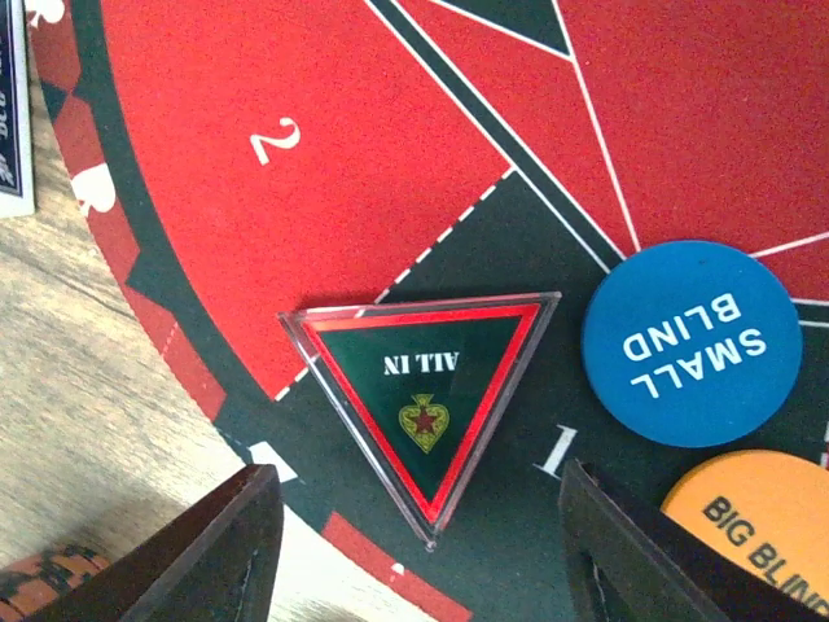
70 millimetres wide hole, the blue disc at (691, 344) pass or not yep
what is distance between the orange disc at (751, 518) and the mat at (298, 156)
In mm, please. Spell it out. one hundred forty-three millimetres
how far away is the orange disc at (751, 518) from the camera in this shot
In mm, please. Spell it out. one hundred fifteen millimetres
